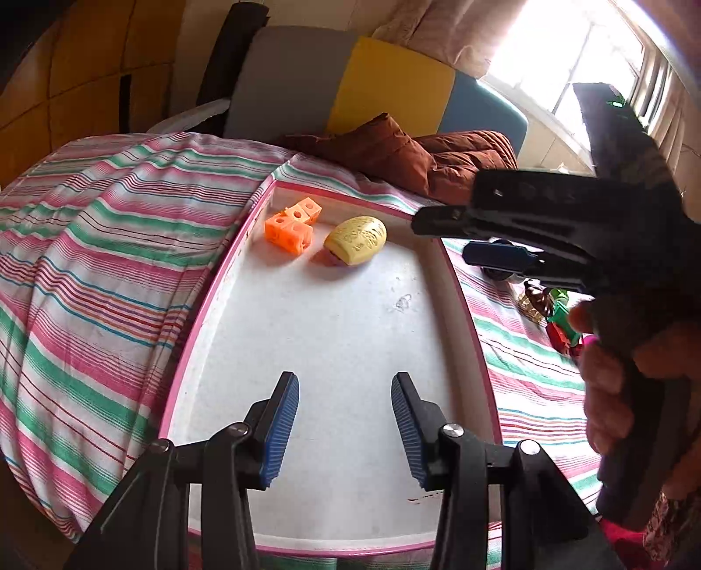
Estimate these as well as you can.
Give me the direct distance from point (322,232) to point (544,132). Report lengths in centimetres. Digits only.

151.1

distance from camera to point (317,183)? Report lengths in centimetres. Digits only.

33.7

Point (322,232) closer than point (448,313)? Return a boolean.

false

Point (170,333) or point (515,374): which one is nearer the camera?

point (170,333)

